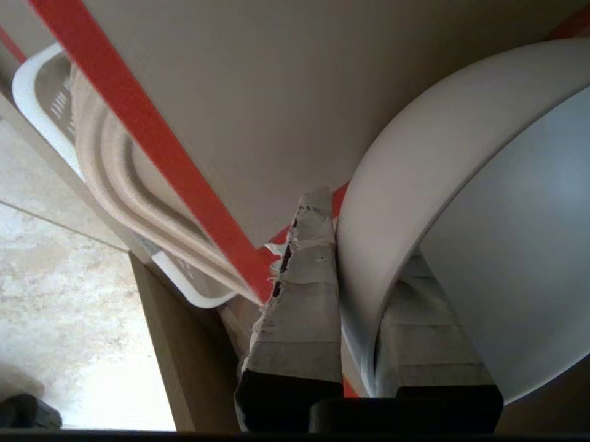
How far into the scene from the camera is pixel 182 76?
10.5cm

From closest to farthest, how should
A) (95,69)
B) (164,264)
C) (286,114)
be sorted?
(95,69), (286,114), (164,264)

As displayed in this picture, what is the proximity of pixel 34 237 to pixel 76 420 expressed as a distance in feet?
1.193

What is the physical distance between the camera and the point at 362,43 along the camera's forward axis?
4.90 inches

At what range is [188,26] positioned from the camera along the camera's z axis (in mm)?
100

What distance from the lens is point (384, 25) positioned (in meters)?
0.125

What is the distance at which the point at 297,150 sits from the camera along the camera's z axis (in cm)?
13.0

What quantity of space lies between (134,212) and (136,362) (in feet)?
1.967

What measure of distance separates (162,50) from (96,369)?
0.729m

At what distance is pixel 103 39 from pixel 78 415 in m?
0.799

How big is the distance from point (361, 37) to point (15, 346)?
0.702m

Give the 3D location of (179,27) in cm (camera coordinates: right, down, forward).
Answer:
(-2.8, -4.7, 9.9)

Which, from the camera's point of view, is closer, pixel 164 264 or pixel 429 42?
pixel 429 42

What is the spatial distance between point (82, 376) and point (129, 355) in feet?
0.258

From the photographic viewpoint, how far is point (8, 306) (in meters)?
0.586

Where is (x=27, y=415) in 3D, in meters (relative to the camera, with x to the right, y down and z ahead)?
(-0.383, 0.281, 0.587)

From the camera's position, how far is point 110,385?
71.7 cm

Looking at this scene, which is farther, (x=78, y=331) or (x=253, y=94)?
(x=78, y=331)

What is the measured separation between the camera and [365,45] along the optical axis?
0.125 meters

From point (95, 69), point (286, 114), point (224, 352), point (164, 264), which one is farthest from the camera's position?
point (224, 352)

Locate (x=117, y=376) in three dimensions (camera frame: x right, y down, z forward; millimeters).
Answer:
(-312, 276, 716)

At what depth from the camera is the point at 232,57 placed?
10.8 centimetres
